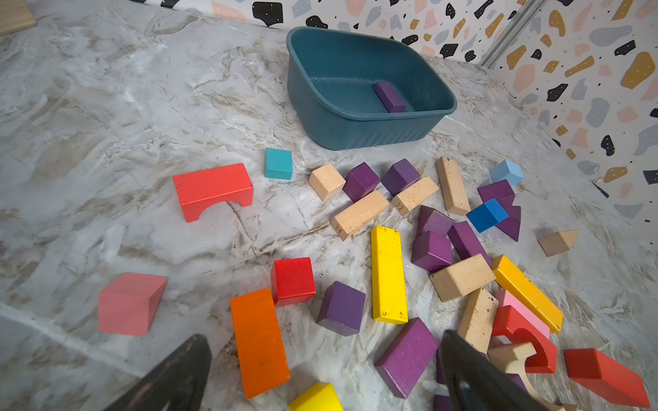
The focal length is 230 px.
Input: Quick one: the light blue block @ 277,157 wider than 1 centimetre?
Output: Yes.
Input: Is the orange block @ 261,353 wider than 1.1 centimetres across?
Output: Yes.
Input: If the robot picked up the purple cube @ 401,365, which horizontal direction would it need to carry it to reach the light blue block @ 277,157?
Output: Left.
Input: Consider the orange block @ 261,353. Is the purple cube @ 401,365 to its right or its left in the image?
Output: Right.
